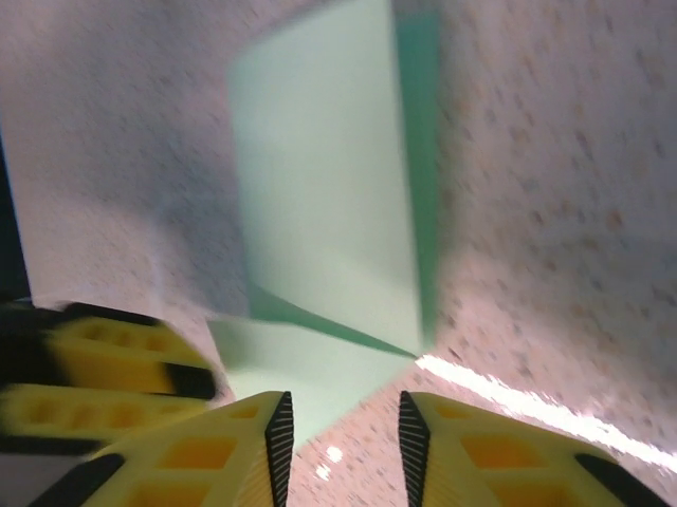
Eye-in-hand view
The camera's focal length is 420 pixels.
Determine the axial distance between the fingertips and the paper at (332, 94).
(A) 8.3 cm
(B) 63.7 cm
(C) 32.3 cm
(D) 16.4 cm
A
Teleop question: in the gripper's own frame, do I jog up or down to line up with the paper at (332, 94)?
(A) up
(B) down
A
